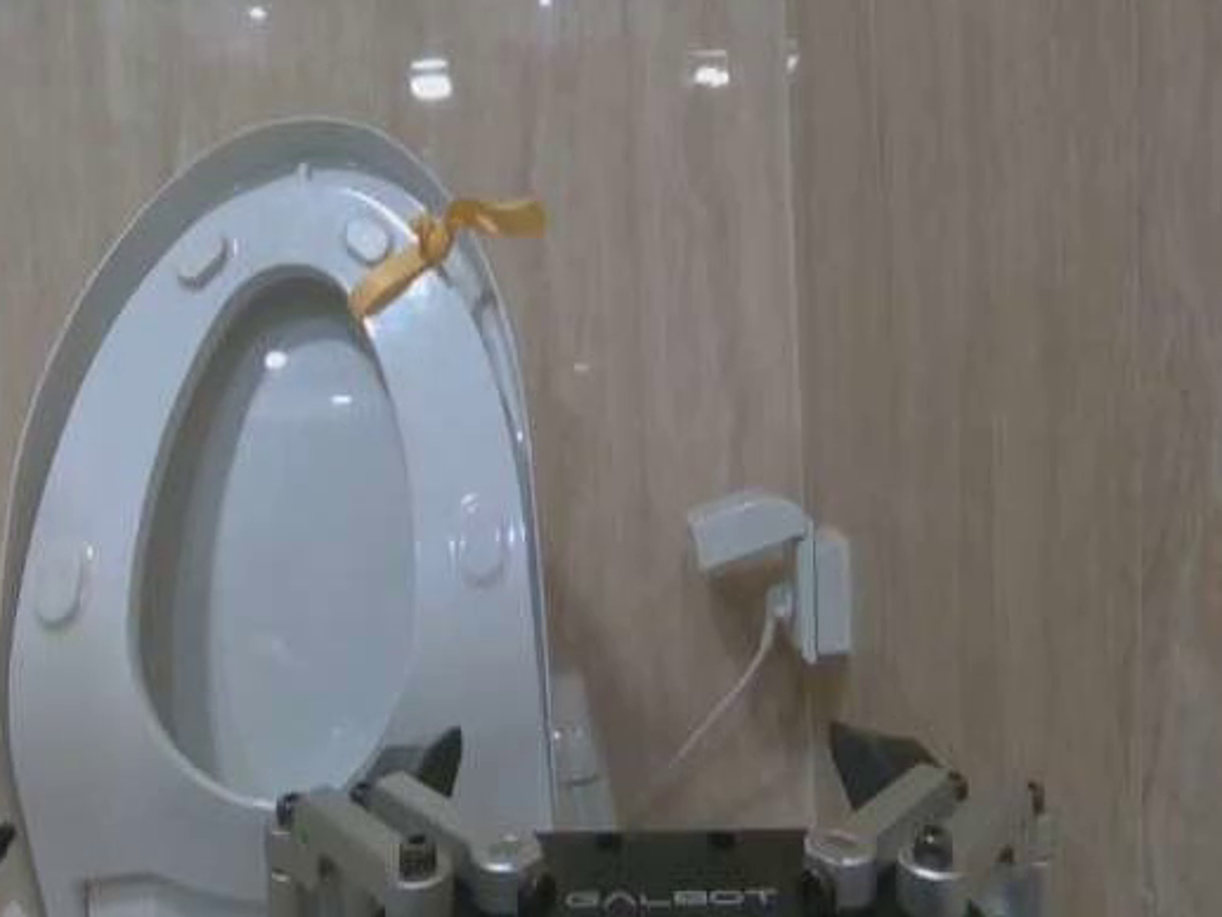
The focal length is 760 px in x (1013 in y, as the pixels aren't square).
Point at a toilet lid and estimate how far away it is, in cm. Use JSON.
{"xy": [273, 568], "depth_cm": 59.1}
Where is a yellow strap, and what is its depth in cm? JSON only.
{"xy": [431, 249], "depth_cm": 57.2}
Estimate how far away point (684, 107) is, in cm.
85.6
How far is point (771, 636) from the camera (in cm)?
81.5
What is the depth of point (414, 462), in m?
0.542
